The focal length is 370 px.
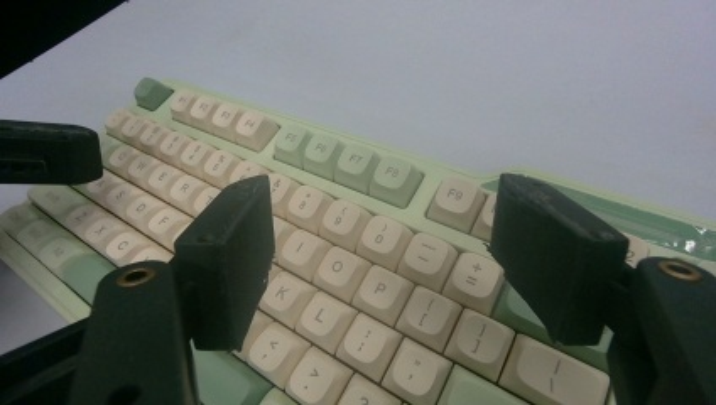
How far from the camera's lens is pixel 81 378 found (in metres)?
0.05

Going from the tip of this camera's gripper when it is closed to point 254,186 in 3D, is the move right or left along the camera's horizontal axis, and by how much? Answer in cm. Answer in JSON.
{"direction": "left", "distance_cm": 3.5}

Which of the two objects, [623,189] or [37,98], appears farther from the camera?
[37,98]

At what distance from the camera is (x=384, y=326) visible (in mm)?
130

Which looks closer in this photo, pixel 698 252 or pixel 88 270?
pixel 698 252

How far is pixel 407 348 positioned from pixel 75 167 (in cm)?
16.6

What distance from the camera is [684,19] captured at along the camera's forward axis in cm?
23.7

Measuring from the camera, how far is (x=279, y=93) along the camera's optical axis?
0.27 metres

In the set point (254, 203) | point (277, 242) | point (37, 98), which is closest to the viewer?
point (254, 203)

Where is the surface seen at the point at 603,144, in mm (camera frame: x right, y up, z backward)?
(130, 31, -193)

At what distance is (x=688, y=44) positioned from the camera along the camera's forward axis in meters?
0.22

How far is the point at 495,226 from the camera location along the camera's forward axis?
0.10 metres

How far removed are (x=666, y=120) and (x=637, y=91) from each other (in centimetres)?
2.5

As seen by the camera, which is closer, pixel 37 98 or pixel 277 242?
pixel 277 242

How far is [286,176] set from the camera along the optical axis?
171mm

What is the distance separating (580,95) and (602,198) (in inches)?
4.13

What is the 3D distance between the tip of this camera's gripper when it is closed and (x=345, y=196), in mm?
55

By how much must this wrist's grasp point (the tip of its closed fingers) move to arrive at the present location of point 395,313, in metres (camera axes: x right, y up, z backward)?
(0.005, -0.033, -0.018)

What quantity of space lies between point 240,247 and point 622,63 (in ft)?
0.85

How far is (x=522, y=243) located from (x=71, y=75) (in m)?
0.42

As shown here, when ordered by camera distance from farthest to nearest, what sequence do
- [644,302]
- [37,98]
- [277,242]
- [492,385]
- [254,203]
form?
[37,98] > [277,242] > [492,385] > [254,203] > [644,302]

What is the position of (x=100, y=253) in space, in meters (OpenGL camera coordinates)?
(-0.124, -0.025, -0.176)

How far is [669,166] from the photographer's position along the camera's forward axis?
7.04 inches

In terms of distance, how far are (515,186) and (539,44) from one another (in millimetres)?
207

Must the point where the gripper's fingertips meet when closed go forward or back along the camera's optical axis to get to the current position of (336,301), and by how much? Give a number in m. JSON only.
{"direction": "forward", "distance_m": 0.025}

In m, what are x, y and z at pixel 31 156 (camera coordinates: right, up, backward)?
(-0.142, 0.020, -0.158)

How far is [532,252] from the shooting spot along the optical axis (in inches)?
3.31
